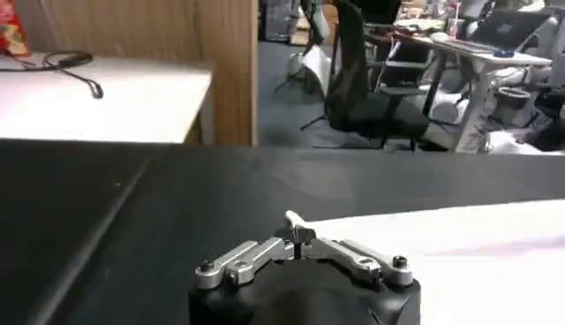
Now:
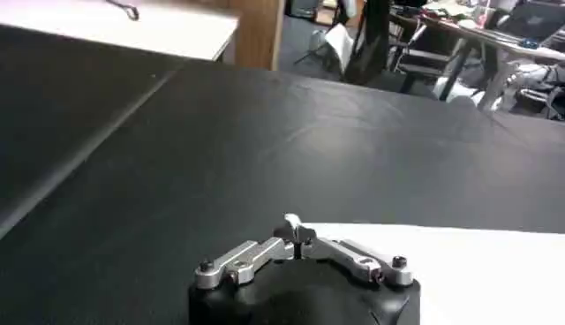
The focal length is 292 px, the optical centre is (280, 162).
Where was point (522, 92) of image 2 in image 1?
[501, 90]
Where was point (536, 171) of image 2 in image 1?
out of view
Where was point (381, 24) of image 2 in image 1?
[357, 51]
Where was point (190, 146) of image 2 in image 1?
[161, 301]
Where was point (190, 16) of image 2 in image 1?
[160, 79]
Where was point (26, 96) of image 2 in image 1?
out of view
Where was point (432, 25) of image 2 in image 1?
[405, 41]
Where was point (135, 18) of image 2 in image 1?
[99, 95]
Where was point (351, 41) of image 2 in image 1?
[329, 60]
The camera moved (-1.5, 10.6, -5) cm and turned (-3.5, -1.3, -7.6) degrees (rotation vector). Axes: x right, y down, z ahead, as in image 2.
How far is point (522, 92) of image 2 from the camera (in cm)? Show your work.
Same point in image 1: (501, 90)
Lens distortion: small
With the camera's turn undone = (501, 90) rotated by (3.5, 1.3, 7.6) degrees = (524, 101)
Parallax in y = 101 - 92 = 9 px, too small to triangulate
Estimated depth ≈ 277.6 cm
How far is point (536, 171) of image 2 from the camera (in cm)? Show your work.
Same point in image 1: out of view, so can't triangulate
Estimated depth ≈ 37.7 cm
